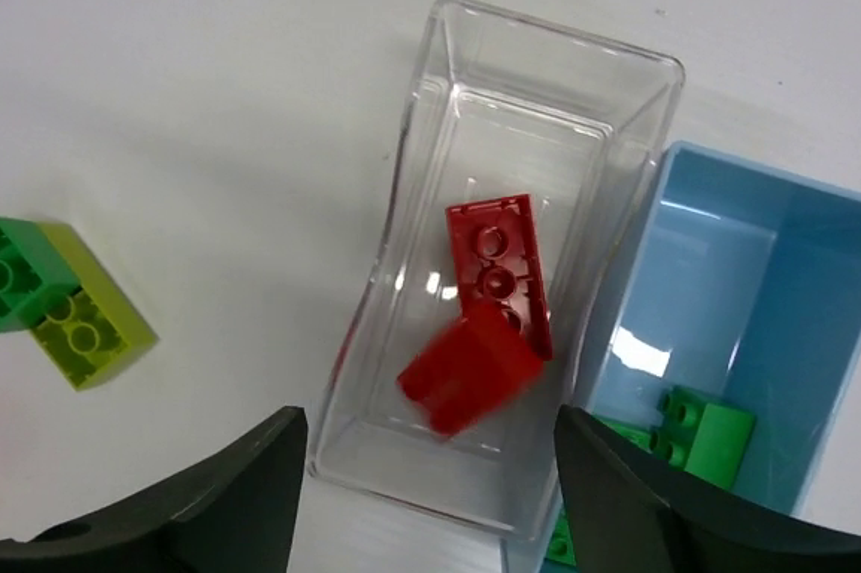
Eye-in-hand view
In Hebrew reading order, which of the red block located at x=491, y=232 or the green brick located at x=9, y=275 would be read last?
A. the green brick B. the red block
A
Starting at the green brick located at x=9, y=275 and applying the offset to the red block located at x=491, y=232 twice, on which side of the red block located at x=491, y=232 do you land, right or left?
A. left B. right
B
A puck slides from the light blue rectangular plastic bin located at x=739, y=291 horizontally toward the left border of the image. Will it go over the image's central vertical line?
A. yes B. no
A
